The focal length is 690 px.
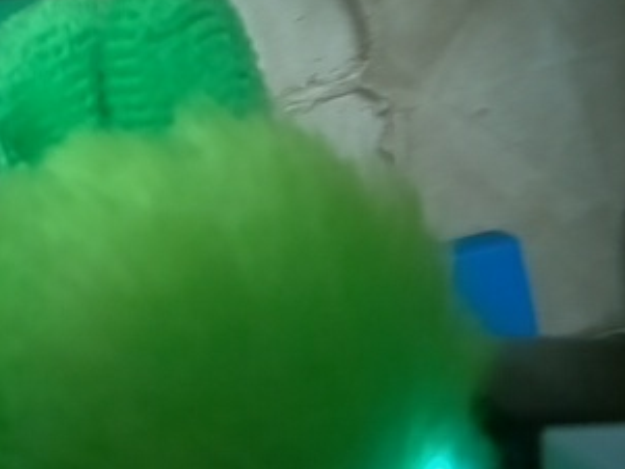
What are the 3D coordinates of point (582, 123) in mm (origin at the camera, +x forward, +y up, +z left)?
(194, 29, -71)

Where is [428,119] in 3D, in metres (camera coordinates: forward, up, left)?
(0.189, 0.030, -0.031)

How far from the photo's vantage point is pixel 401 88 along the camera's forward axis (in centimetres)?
18.6

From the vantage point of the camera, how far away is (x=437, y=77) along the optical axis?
0.614 ft

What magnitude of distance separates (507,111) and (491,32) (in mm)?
21

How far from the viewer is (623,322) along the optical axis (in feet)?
0.661

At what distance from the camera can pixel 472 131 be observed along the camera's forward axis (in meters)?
0.191

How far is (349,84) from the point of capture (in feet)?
0.604

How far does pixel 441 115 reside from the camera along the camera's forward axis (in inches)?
7.44

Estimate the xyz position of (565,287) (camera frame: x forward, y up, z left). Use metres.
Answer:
(0.199, -0.014, -0.066)

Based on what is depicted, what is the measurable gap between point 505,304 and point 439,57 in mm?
64

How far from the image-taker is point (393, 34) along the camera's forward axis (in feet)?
0.599

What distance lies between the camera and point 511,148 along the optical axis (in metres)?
0.193

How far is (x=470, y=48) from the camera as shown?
0.187 m

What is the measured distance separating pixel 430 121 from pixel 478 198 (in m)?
0.024
